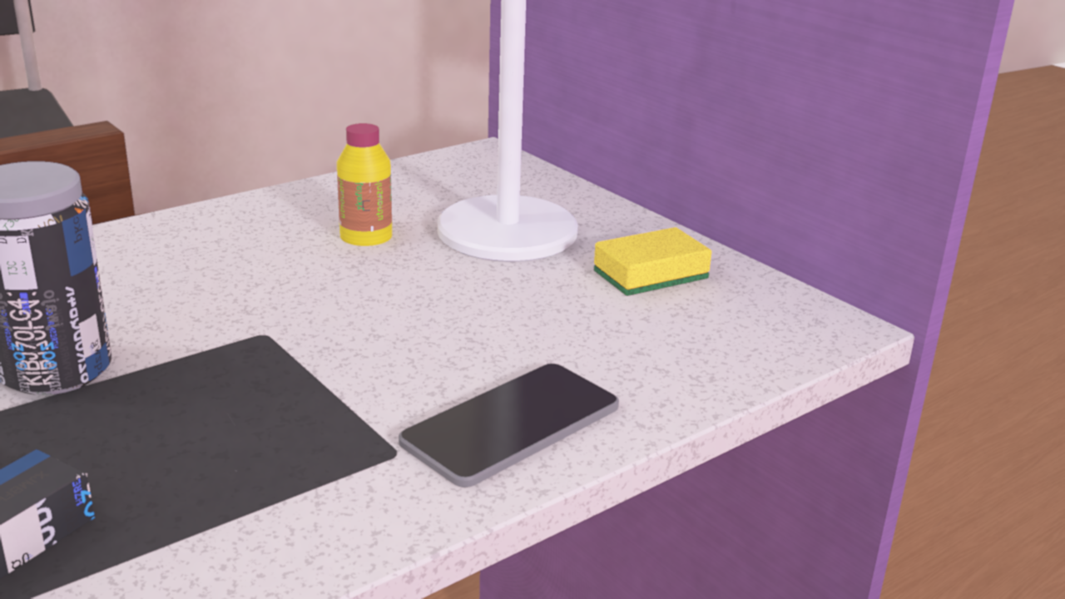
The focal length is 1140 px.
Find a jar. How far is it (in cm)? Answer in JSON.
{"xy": [48, 282], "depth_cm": 77.5}
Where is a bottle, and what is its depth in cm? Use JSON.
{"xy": [364, 188], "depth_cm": 103.6}
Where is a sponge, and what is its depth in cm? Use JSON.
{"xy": [651, 260], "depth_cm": 98.8}
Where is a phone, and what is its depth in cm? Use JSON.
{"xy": [507, 423], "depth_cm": 79.0}
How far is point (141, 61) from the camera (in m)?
2.928
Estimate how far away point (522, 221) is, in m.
1.092
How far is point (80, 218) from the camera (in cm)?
78.1
